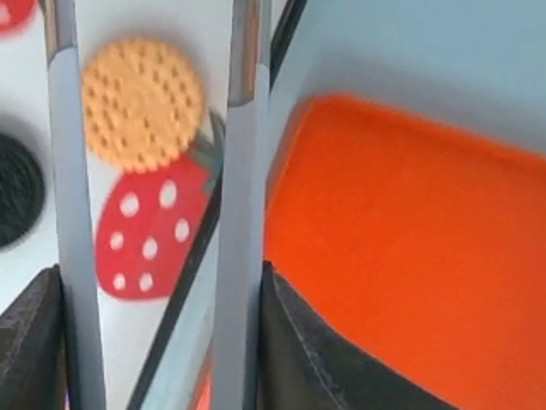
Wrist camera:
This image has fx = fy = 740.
The spot at pixel [442, 11] has a depth from the camera of 0.304 m.
The spot at pixel [106, 142] has a depth from the camera of 0.267 m.
The spot at pixel [103, 221] has a depth from the camera of 0.278 m.
The spot at pixel [379, 0] has a depth from the camera of 0.297 m.
The spot at pixel [309, 243] has a depth from the camera of 0.303 m.
